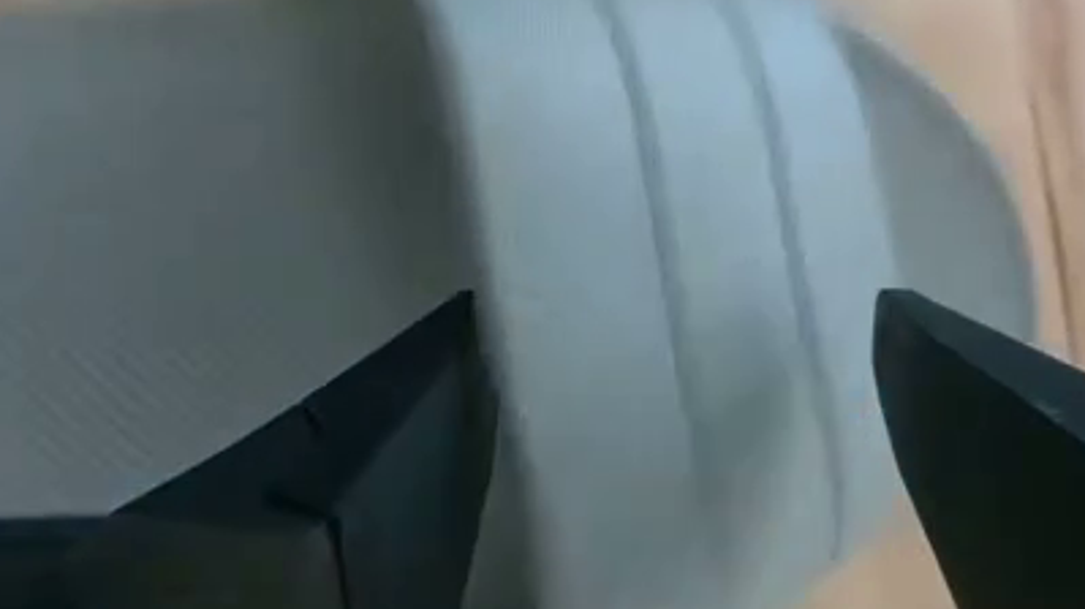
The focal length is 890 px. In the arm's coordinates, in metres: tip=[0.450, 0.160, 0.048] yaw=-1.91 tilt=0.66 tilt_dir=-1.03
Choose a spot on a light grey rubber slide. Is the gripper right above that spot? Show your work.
Light grey rubber slide: pixel (659, 180)
Going straight down, the gripper lands at: (693, 328)
Error right in the image ≈ -0.005 m
Error up in the image ≈ 0.020 m
Image right, in the arm's axes = (cos(yaw), sin(yaw)) = (cos(-1.91), sin(-1.91)) = (-0.333, -0.943)
Image up, in the arm's axes = (-sin(yaw), cos(yaw)) = (0.943, -0.333)
Move = error right × image right + error up × image up = -0.005 × (-0.333, -0.943) + 0.020 × (0.943, -0.333) = (0.021, -0.002) m
Target = tip + move = (0.450, 0.160) + (0.021, -0.002) = (0.471, 0.158) m
Distance to move = √(0.021² + (-0.002)²) = 0.021 m
Lined up (within 0.02 m)? 0.021 ≥ 0.02, so no
